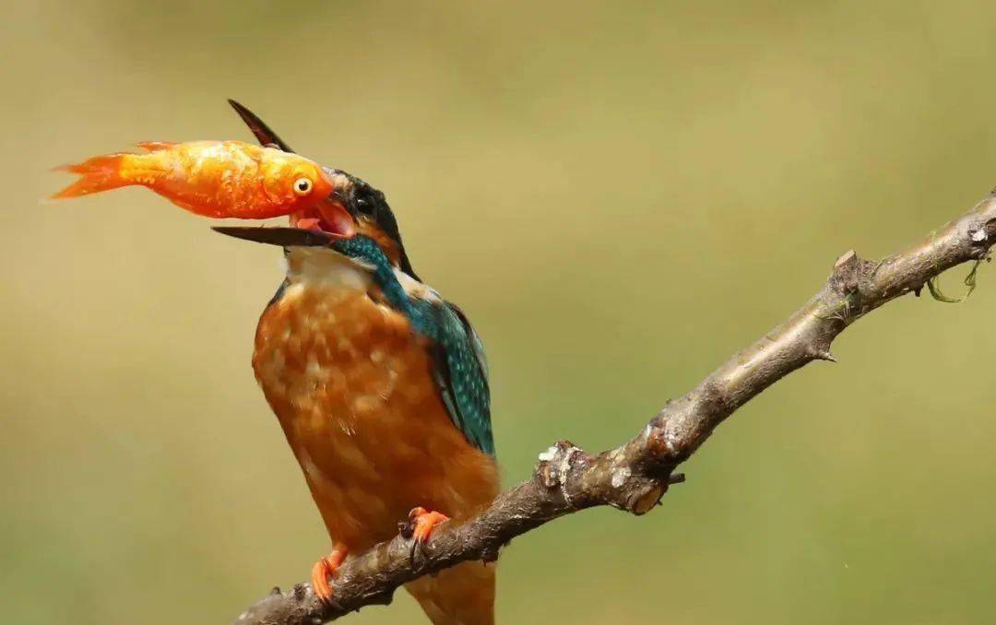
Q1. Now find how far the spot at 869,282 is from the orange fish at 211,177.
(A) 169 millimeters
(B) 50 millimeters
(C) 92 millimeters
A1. (A)

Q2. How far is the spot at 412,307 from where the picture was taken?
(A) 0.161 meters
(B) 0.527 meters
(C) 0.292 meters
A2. (B)

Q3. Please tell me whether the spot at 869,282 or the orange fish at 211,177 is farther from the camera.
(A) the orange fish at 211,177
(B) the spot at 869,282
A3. (A)

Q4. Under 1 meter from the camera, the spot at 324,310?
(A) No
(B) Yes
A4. (B)

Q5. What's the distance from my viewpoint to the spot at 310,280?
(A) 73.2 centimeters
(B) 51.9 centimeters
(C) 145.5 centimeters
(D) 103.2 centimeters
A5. (B)

